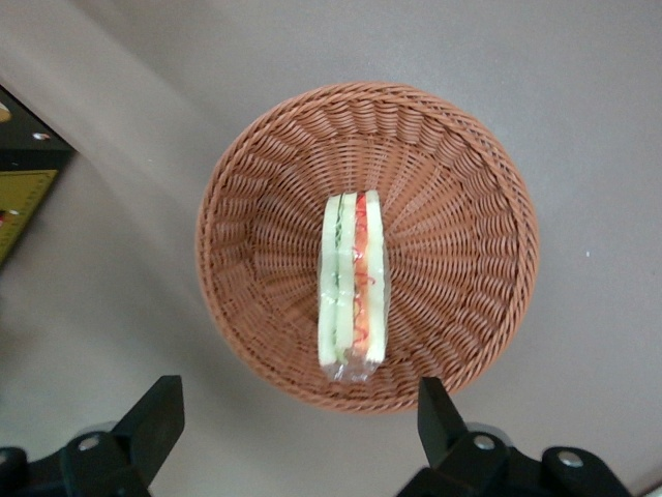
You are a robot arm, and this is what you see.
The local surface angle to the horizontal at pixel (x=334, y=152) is 9 degrees.
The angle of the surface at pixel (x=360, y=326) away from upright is 51 degrees.
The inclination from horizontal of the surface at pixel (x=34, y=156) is 89 degrees.
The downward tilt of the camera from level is 75 degrees.
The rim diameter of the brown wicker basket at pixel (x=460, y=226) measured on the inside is 0.274 m.
